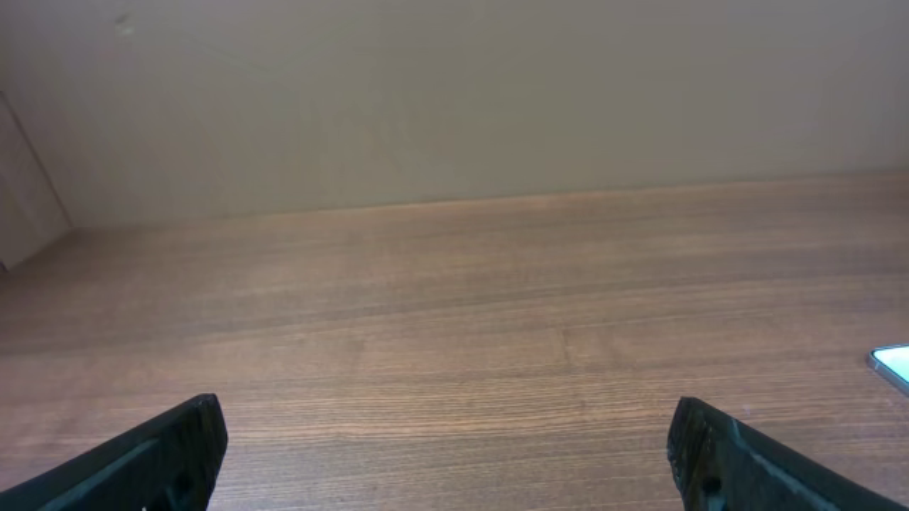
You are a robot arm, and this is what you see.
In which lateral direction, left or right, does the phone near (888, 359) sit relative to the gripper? Going by the photo, right.
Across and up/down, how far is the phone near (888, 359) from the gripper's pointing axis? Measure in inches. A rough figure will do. The gripper should go 12 inches right and 5 inches down.
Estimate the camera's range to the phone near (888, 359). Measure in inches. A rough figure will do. Looks like 12 inches.
